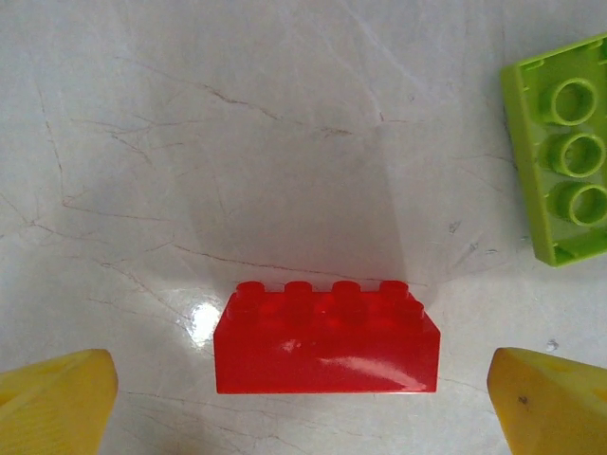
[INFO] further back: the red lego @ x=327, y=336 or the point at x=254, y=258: The point at x=254, y=258
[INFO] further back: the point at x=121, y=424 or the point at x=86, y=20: The point at x=121, y=424
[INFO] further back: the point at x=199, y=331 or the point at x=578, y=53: The point at x=199, y=331
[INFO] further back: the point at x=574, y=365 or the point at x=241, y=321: The point at x=241, y=321
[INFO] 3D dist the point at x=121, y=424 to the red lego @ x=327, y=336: 10 centimetres
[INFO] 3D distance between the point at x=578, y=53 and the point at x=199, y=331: 15 centimetres
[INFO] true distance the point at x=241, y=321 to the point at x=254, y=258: 3 centimetres
